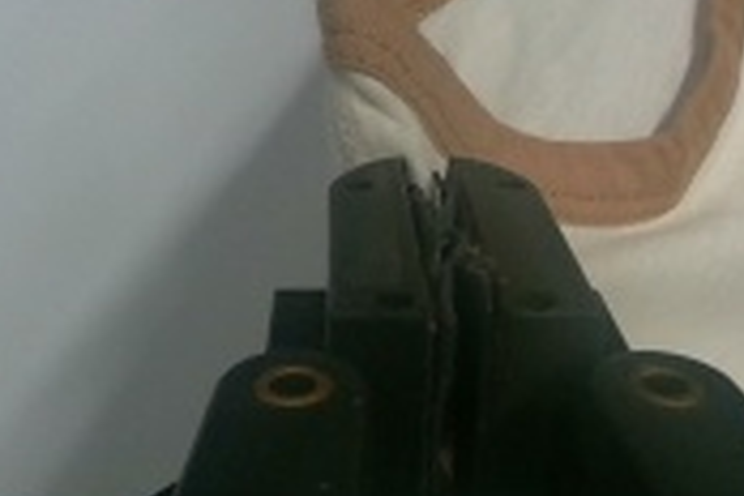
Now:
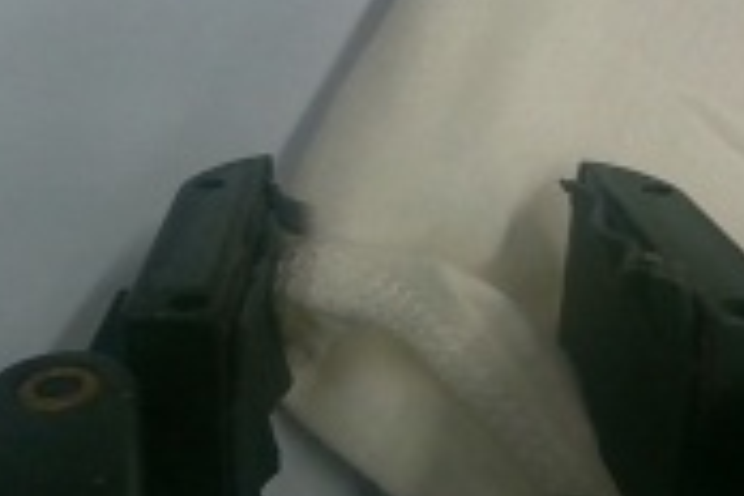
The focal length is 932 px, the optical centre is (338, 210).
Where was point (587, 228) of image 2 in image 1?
on the gripper
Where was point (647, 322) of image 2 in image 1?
on the gripper
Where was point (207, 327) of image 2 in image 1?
on the gripper
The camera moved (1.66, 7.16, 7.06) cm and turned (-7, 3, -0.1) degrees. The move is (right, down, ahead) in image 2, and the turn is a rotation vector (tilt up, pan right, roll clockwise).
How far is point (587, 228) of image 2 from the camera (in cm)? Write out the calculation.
In image 1: it moves with the camera, so can't triangulate
Depth: about 8.8 cm
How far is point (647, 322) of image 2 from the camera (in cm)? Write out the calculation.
In image 1: it moves with the camera, so can't triangulate
Depth: about 7.6 cm
